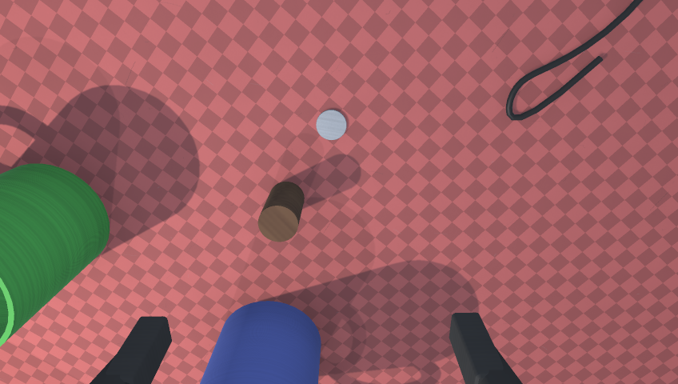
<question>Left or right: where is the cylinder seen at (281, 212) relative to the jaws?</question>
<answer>Left, judging by the image.</answer>
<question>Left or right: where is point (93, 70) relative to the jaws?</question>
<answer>Left, judging by the image.</answer>
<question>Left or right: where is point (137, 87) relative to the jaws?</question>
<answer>Left, judging by the image.</answer>
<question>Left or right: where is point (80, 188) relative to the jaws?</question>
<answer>Left, judging by the image.</answer>
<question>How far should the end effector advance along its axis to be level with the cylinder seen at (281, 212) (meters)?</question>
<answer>0.155 meters.</answer>
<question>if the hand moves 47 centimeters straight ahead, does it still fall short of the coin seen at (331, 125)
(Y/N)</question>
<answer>N.</answer>
